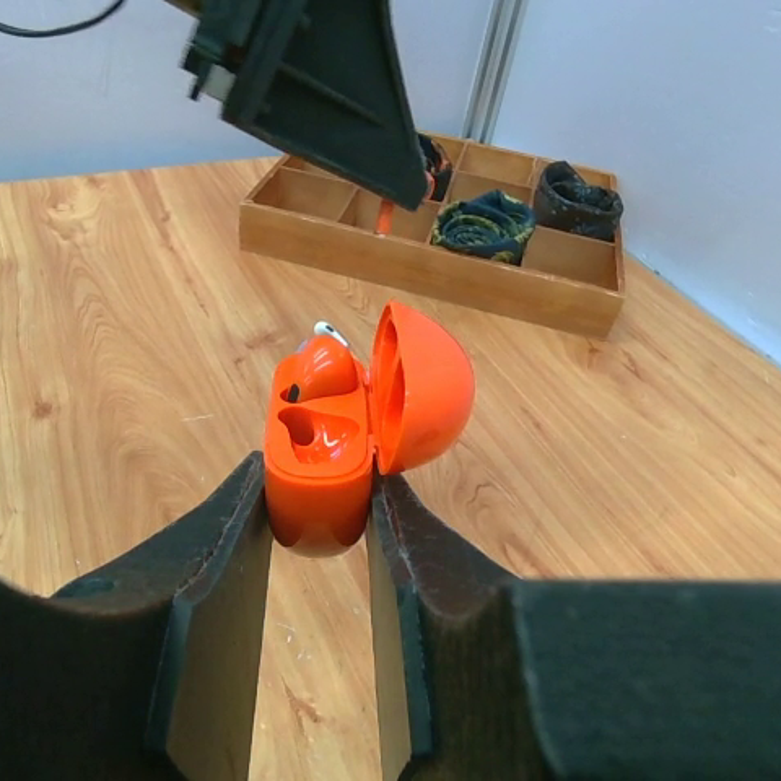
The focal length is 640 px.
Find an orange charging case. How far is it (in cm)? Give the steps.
Position in the image: (394, 415)
Opposite edges: (267, 505), (440, 326)
Span in the image = √((440 − 267)² + (505 − 326)²) = 249 px
Physical span ≈ 4.7 cm
Depth = focal length × physical span ÷ span in the image = 640 × 4.7 ÷ 249 = 12.1 cm
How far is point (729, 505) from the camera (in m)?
0.435
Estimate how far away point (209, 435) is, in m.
0.429
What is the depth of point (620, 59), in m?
0.674
